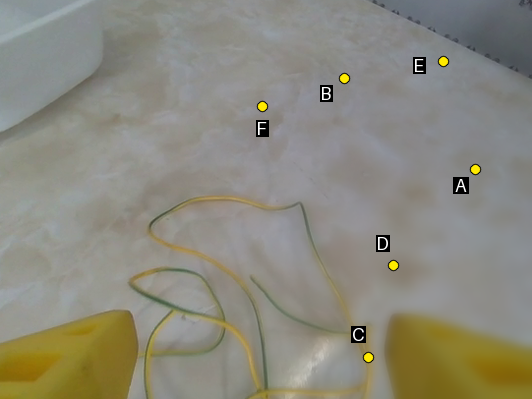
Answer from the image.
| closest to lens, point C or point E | point C |
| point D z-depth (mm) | 227 |
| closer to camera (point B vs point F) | point F |
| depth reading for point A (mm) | 299 |
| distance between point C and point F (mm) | 196 |
